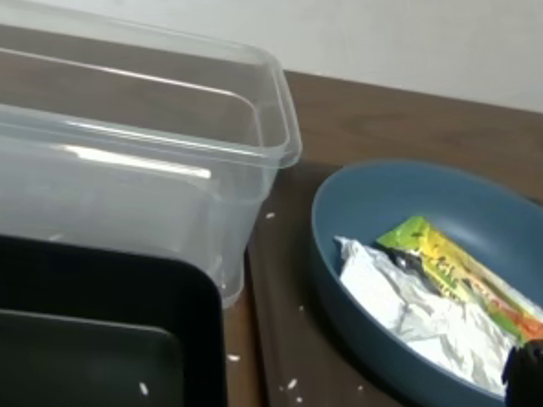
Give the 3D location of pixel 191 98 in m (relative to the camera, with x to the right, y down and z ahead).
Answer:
(-0.053, -0.070, 0.390)

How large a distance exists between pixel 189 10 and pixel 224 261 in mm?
337

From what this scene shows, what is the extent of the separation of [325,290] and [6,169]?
0.562 feet

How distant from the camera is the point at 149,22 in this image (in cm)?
57.3

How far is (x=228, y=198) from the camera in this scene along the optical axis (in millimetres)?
295

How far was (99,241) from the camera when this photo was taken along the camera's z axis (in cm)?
30.1

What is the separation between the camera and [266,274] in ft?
1.197

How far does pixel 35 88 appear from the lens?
377 mm

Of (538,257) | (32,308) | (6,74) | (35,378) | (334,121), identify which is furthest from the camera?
(334,121)

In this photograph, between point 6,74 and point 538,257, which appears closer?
point 6,74

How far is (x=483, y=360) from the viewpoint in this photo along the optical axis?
32.6cm

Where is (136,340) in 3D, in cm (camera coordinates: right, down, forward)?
(-6.7, 6.8, 29.7)

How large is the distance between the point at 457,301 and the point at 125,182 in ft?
0.662

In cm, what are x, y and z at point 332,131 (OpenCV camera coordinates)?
(5.5, -6.7, 54.6)

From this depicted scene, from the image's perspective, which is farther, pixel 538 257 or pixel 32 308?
pixel 538 257

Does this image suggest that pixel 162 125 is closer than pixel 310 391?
No

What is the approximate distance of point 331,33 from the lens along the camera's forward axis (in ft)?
2.019

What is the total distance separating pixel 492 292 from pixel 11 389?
27.4 centimetres

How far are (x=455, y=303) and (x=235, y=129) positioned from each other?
17.1cm

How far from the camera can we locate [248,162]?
28.0cm

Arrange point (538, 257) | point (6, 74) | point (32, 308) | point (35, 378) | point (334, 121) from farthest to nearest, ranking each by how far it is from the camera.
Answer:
point (334, 121)
point (538, 257)
point (6, 74)
point (32, 308)
point (35, 378)

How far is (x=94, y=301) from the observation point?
0.963 feet

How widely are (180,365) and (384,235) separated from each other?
0.577 ft
